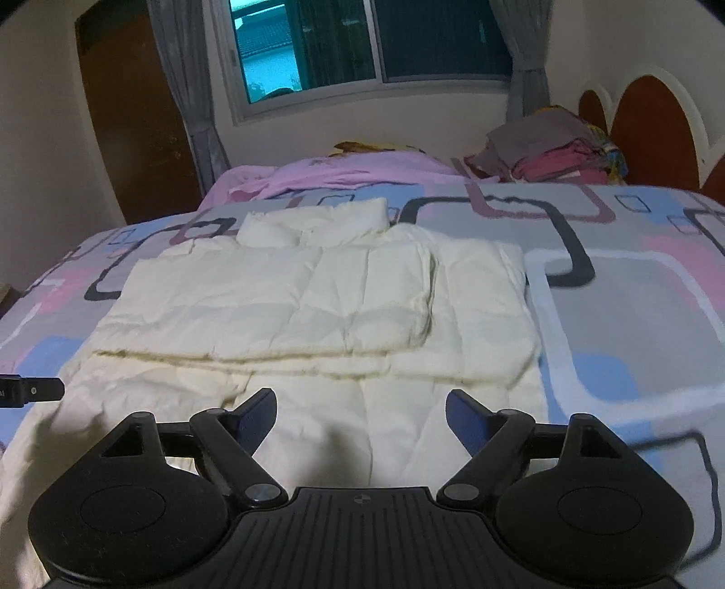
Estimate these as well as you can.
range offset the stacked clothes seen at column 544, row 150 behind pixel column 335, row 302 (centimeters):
80
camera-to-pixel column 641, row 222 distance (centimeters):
39
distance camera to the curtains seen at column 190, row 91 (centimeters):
141
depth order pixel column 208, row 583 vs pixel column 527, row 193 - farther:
pixel column 527, row 193
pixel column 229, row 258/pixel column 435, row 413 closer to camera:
pixel column 435, row 413
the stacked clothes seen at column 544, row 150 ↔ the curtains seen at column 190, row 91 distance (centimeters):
181
